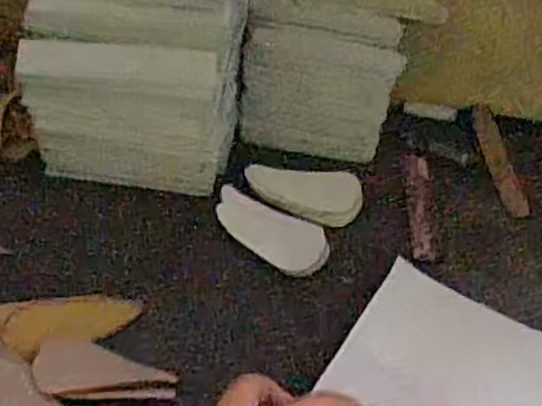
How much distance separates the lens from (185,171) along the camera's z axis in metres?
0.403

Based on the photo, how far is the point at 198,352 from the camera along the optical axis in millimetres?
357

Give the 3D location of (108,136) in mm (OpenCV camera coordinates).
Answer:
(-94, -39, 397)

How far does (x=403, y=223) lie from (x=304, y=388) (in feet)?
0.418

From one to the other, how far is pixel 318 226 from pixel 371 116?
8.2 centimetres

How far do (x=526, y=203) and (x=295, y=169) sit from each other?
15.0 centimetres

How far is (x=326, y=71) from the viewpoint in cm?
41.9

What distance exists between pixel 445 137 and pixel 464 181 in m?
0.034

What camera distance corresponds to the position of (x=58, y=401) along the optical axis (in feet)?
1.091

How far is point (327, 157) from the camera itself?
433mm

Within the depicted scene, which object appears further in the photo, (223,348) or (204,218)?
(204,218)

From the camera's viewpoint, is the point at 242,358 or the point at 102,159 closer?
the point at 242,358

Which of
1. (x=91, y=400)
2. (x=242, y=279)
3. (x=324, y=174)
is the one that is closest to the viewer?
(x=91, y=400)

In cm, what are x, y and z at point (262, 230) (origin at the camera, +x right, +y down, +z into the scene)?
(-0.5, 1.6, 40.2)

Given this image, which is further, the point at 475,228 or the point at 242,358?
the point at 475,228

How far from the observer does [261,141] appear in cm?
42.2

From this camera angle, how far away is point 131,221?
0.400 metres

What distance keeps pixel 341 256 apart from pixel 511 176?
13.7 cm

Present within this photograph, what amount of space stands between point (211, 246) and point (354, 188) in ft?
0.316

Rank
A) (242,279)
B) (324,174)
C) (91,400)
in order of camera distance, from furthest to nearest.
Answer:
(324,174)
(242,279)
(91,400)

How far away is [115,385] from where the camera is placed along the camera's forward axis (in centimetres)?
34.1

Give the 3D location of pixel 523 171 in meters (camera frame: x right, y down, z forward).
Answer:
(0.167, -0.021, 0.447)

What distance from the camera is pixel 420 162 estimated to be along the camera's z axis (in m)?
0.449
